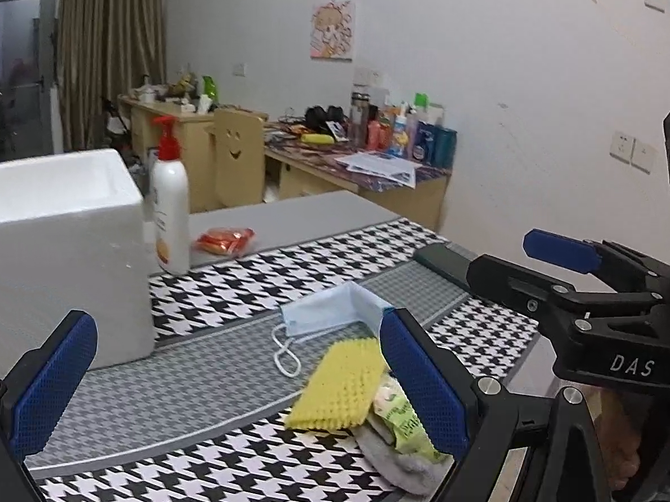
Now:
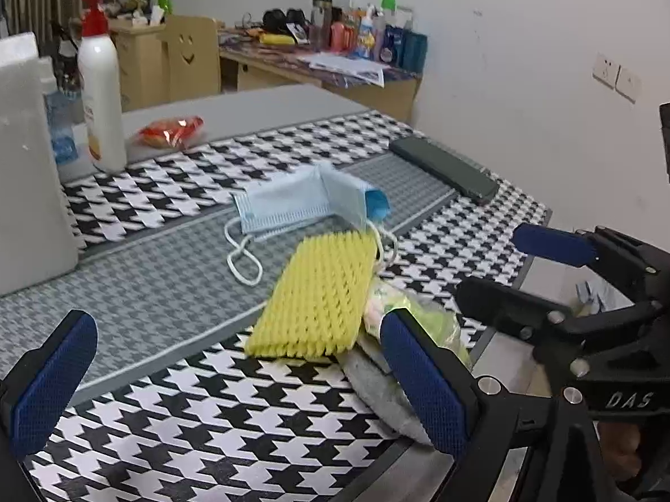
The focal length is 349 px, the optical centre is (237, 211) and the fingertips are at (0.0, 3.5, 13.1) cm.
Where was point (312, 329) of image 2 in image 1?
[335, 410]
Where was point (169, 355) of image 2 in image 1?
[227, 425]
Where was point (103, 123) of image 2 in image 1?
[172, 234]
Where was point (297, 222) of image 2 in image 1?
[330, 328]
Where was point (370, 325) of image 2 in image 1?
[378, 409]
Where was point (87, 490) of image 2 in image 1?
out of view
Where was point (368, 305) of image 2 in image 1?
[377, 394]
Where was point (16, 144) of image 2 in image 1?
[121, 262]
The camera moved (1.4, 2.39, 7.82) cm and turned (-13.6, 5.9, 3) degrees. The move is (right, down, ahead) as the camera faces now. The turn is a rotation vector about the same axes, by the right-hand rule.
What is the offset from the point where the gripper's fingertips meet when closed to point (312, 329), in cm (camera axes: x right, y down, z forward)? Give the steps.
In image 1: (335, 410)
Lens distortion: too large to triangulate
Depth ≈ 17.7 cm
Right of the camera ≈ 4.1 cm
Down from the camera ≈ 6.3 cm
Offset = (right, down, depth) − fingertips = (4.1, 6.3, 17.7) − (0.0, 3.5, 13.1) = (4.1, 2.8, 4.6) cm
Is that point where the fingertips would close? no
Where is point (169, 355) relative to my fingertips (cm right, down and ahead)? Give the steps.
In image 1: (227, 425)
Lens distortion: too large to triangulate
Depth ≈ 19.4 cm
Right of the camera ≈ -4.1 cm
Down from the camera ≈ 8.6 cm
Offset = (right, down, depth) − fingertips = (-4.1, 8.6, 19.4) − (0.0, 3.5, 13.1) = (-4.1, 5.1, 6.3) cm
Is that point where the fingertips would close? no
